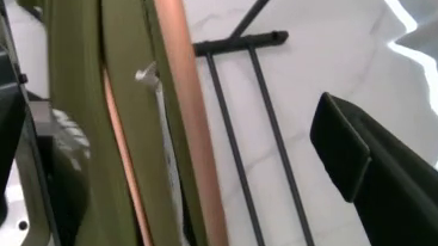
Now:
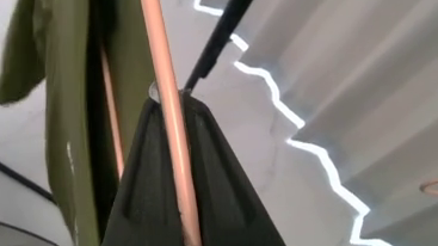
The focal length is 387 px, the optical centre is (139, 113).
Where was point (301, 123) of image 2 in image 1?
[412, 26]
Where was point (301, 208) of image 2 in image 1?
[387, 123]
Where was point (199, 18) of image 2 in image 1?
out of view
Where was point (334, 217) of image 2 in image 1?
[424, 138]
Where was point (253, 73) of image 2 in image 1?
out of view
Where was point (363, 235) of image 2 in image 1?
out of view
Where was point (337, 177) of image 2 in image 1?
out of view
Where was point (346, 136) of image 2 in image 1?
out of view
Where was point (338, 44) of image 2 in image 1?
out of view
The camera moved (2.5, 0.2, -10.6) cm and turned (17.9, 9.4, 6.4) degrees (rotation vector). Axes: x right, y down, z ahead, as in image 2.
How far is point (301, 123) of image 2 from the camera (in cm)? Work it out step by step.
In image 1: (412, 26)
Lens distortion: too large to triangulate
Estimated depth ≈ 154.8 cm
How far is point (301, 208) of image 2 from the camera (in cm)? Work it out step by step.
In image 1: (387, 123)
Lens distortion: too large to triangulate
Estimated depth ≈ 136.0 cm
